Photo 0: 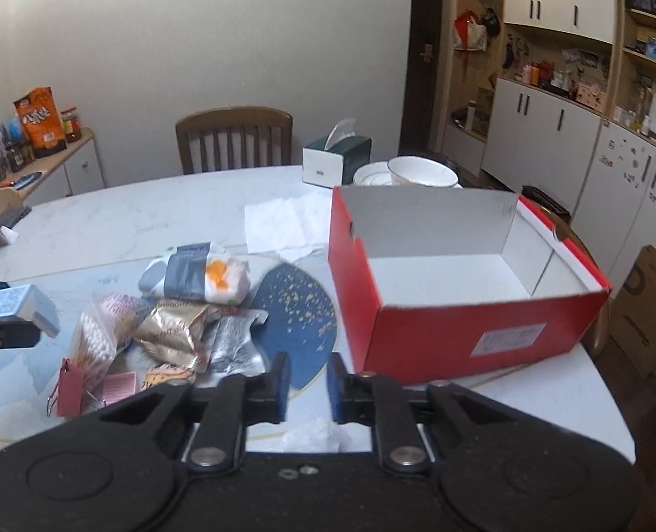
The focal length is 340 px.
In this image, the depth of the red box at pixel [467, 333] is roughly 26 cm.
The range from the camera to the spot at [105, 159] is 112 cm.
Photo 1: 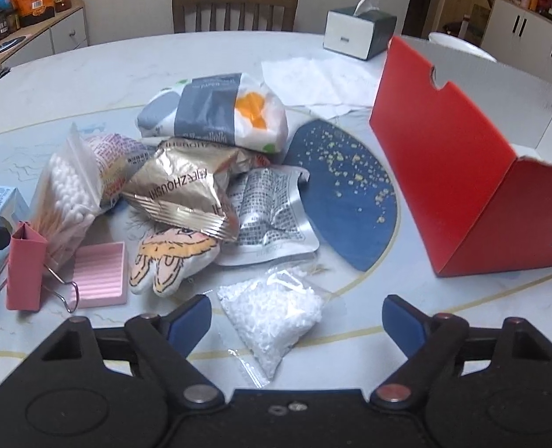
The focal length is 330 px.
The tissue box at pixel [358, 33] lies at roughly 46 cm from the camera.
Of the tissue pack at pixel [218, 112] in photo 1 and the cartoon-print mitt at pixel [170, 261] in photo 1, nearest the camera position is the cartoon-print mitt.
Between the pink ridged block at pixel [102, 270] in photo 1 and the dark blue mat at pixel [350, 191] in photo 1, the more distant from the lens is the dark blue mat.
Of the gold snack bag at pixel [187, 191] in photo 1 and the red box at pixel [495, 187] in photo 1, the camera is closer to the red box.
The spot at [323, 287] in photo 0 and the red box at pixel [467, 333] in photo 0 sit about 20 cm from each other.
